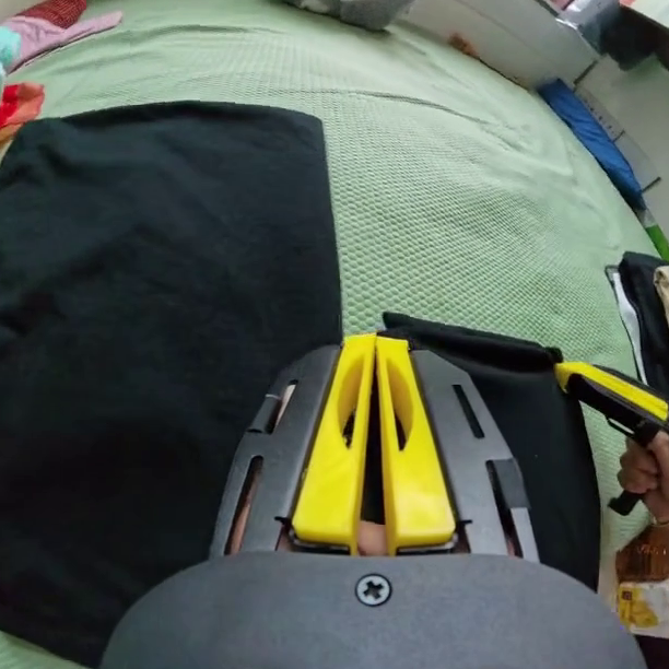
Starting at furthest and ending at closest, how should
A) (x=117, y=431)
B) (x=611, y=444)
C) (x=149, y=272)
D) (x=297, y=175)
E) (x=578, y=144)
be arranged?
1. (x=578, y=144)
2. (x=611, y=444)
3. (x=297, y=175)
4. (x=149, y=272)
5. (x=117, y=431)

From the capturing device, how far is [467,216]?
367 millimetres

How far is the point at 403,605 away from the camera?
41mm

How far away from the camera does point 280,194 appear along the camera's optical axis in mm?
222

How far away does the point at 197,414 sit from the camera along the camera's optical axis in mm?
158

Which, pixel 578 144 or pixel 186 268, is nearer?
pixel 186 268

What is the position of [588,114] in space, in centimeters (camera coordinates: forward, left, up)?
(100.1, -126.7, 121.1)

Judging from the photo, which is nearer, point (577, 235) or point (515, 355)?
point (515, 355)

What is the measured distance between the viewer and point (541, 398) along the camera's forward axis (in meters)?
0.271

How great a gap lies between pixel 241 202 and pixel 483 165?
17.56 inches

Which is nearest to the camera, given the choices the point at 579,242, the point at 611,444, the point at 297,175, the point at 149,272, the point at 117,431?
the point at 117,431

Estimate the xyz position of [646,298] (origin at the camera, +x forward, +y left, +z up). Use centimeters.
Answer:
(37.1, -56.5, 8.0)

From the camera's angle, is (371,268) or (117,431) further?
(371,268)

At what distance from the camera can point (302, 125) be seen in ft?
0.893

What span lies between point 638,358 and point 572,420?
28.8 centimetres

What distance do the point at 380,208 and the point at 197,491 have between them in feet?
0.996

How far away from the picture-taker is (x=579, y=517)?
23.0 cm

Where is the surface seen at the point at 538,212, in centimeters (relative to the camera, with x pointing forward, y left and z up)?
(44.9, -35.7, 22.9)

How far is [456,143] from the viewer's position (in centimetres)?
45.1

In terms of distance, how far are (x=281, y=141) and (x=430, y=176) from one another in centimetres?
21.9

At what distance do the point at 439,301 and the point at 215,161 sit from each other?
239 millimetres

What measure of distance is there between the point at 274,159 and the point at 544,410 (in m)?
0.357

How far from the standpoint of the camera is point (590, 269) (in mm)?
435
